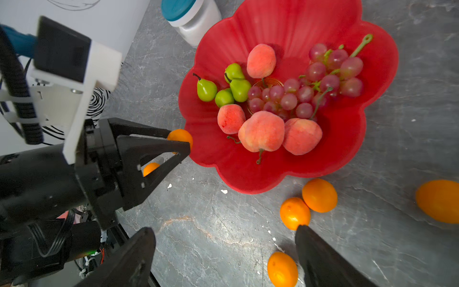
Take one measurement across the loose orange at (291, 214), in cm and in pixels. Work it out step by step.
True size ≈ 3.2 cm
Edges: (281, 219), (308, 207)
Size in pixels = √((308 - 281)² + (219 - 207)²) = 30 px
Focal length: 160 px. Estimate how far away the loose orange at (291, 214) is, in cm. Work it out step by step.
Distance = focal length · true size / size in pixels = 160 · 3.2 / 30 = 17.1 cm
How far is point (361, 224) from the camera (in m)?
0.167
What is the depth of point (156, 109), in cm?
36.6
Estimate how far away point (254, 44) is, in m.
0.255
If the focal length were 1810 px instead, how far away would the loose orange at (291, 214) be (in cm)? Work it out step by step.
Distance = focal length · true size / size in pixels = 1810 · 3.2 / 30 = 193.1 cm
